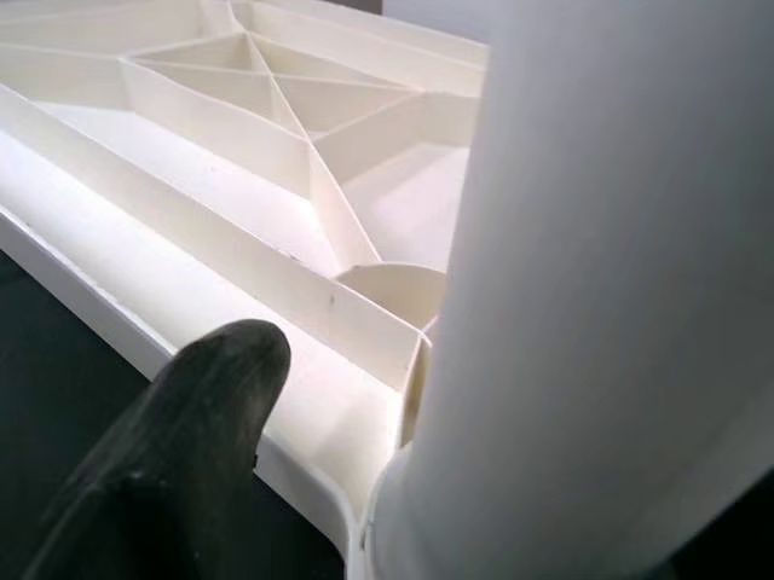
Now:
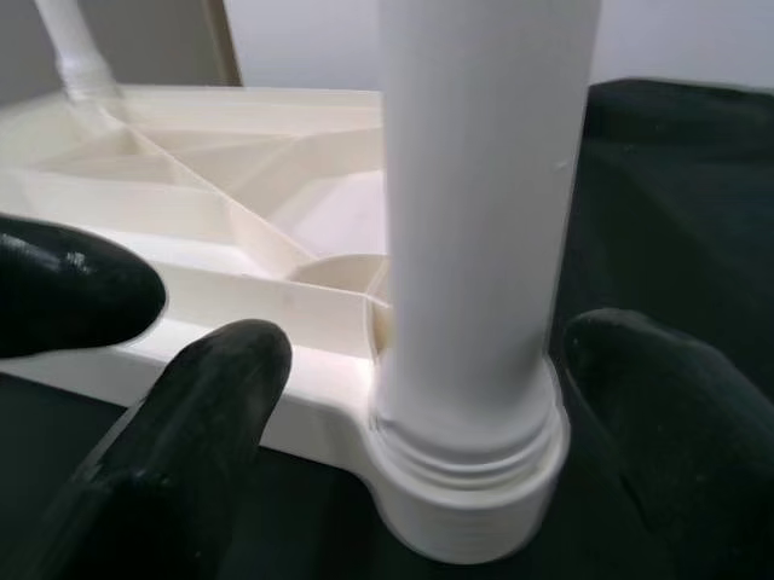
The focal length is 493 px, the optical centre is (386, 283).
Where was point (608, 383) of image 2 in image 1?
out of view
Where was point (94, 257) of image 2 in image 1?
moved
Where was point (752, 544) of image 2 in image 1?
on the gripper
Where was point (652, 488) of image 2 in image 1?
on the gripper
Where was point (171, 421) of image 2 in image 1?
on the gripper
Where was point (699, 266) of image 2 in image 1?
out of view
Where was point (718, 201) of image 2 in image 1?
out of view
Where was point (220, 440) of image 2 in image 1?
on the gripper
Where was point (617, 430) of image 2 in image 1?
on the gripper
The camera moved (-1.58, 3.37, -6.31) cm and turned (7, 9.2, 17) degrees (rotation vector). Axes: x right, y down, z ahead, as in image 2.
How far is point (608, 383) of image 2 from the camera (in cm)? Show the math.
Same point in image 1: out of view, so can't triangulate
Depth: about 8.4 cm
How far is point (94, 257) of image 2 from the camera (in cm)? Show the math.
Same point in image 1: it moved, so can't triangulate
Depth: about 8.0 cm
